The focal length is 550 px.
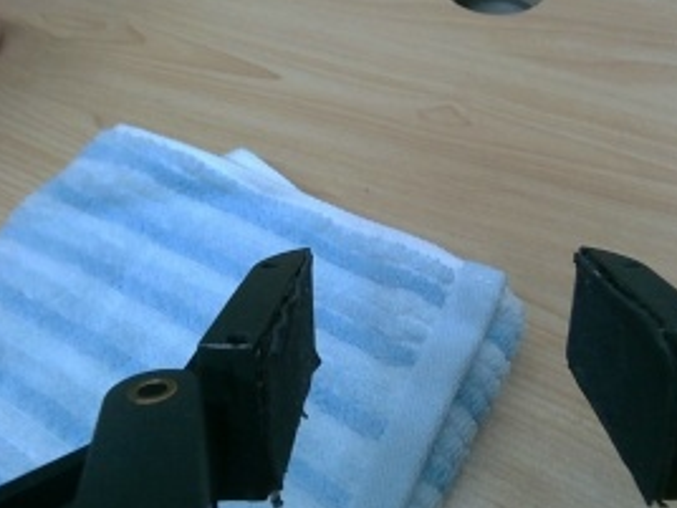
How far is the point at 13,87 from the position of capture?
24.8cm

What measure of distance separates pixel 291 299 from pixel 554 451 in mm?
90

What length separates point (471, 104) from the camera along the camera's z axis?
0.700 feet

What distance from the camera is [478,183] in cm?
19.0

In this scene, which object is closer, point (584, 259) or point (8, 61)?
point (584, 259)

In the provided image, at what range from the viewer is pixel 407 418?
125 mm

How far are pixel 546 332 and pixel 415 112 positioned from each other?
103mm

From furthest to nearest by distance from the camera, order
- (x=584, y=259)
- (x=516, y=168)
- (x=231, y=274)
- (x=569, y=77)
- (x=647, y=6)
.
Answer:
(x=647, y=6) → (x=569, y=77) → (x=516, y=168) → (x=231, y=274) → (x=584, y=259)

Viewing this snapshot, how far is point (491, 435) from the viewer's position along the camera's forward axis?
0.457 ft

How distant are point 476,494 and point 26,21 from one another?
28.9 centimetres

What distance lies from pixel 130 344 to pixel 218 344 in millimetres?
89

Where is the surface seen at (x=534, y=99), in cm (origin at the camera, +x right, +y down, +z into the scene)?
(7.8, -6.2, 21.2)

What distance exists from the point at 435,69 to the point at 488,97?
28 mm

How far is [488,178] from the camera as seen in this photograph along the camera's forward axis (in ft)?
0.625

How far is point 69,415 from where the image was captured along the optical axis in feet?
0.459

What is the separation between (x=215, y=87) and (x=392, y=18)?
0.286ft

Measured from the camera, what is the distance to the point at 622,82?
0.701 feet

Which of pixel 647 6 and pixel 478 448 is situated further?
pixel 647 6

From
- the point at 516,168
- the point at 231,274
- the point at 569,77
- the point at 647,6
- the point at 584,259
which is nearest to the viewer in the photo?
the point at 584,259

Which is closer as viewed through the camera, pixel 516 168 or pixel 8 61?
pixel 516 168

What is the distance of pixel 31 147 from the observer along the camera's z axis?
22.3 centimetres

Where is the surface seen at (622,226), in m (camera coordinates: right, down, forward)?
(0.094, -0.009, 0.172)

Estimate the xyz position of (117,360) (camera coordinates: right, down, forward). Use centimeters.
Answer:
(-5.6, 2.7, 14.7)
